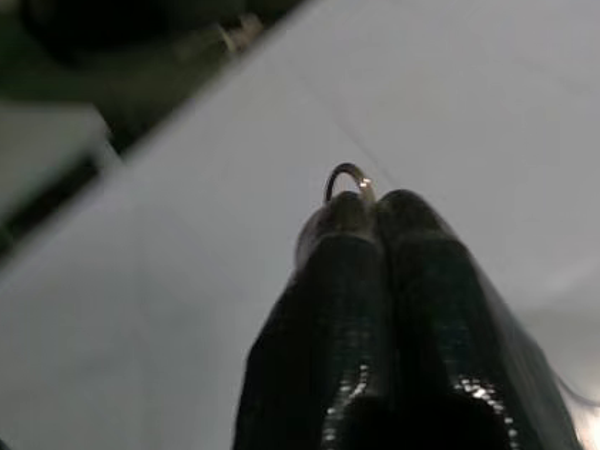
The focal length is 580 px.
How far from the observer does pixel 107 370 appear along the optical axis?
7.29 inches

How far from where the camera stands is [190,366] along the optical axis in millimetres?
178

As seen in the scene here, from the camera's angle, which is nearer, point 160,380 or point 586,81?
point 160,380

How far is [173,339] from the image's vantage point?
0.620 feet

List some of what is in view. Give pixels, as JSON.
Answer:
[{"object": "key ring", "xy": [348, 181]}]

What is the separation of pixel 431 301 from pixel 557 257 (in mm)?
126

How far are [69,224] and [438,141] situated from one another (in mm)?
167

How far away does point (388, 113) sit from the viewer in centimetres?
27.4

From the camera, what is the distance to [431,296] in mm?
65

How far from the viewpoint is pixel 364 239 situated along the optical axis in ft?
0.237

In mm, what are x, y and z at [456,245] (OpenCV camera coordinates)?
(20, 3, 73)

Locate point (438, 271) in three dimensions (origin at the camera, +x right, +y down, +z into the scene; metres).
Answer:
(0.016, 0.005, 0.068)

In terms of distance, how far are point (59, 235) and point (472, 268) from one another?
0.746 feet

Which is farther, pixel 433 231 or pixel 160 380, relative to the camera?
pixel 160 380

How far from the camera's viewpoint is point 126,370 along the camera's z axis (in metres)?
0.183

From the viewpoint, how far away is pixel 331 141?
0.265 meters

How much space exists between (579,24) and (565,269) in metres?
0.199

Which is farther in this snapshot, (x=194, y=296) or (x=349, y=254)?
(x=194, y=296)
